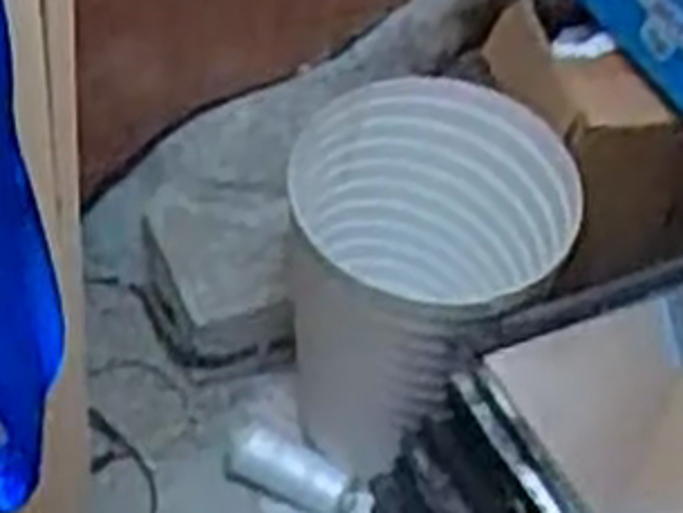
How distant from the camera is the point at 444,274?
1278 millimetres

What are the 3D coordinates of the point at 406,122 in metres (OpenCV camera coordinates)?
(0.049, -0.104, 1.336)

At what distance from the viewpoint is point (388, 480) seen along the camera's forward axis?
4.535ft

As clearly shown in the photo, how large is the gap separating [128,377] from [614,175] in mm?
479

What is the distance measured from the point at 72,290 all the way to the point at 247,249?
686 mm

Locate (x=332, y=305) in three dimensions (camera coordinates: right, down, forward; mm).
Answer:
(-8, 39, 1332)

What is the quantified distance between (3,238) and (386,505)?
667mm

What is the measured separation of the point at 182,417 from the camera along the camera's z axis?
5.072 feet

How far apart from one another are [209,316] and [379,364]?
0.808 ft

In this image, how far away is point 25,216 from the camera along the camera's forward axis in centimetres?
78.5

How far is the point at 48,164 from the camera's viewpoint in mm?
836

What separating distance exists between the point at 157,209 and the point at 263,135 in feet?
0.418

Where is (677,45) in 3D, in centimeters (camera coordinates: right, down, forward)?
(25.5, -16.1, 134.0)

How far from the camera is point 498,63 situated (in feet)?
4.847

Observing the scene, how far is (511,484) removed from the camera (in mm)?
1219

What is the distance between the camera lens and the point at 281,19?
1.558m

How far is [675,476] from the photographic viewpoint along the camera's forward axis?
5.430 feet
